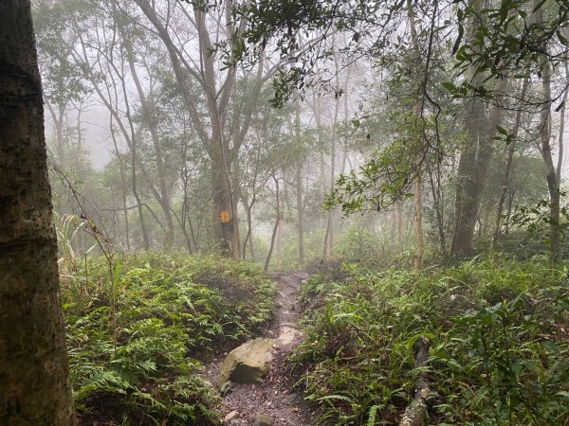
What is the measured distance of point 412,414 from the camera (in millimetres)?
3084

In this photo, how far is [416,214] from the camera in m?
8.16

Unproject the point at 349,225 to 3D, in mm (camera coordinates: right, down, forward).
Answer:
(4743, 935, 24500)

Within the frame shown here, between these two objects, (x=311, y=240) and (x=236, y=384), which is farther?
(x=311, y=240)

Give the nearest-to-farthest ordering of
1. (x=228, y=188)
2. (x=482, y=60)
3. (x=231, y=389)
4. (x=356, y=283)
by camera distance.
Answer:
1. (x=482, y=60)
2. (x=231, y=389)
3. (x=356, y=283)
4. (x=228, y=188)

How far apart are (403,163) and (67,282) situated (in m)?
4.68

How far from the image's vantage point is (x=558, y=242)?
24.8 ft

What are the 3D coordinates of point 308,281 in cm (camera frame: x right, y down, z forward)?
(70, 198, 969)

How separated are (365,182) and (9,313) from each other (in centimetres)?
292

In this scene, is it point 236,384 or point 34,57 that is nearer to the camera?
point 34,57

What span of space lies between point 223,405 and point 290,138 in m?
11.7

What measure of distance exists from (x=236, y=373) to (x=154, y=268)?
136 inches

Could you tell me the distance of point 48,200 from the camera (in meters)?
1.47

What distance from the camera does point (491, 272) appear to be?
5891mm

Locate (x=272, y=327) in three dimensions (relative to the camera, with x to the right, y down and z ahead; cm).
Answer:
(-25, 238, 698)

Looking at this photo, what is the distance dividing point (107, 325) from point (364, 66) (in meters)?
24.3

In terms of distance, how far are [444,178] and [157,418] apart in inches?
399

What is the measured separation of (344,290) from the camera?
687cm

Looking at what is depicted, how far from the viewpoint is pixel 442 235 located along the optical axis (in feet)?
30.2

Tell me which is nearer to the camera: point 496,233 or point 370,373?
point 370,373

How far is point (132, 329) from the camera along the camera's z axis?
3977 mm

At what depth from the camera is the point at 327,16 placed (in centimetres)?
293

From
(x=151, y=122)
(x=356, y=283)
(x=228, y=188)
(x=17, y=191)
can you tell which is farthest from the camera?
(x=151, y=122)
